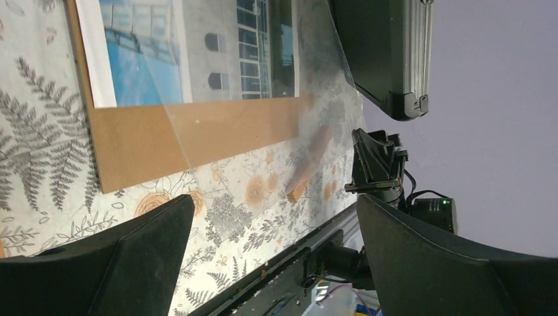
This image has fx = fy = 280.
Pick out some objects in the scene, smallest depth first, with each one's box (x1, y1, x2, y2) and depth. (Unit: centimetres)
brown cardboard sheet: [66, 0, 311, 193]; 21.7 cm
black case: [329, 0, 433, 121]; 36.0 cm
wooden block: [287, 126, 332, 203]; 47.1 cm

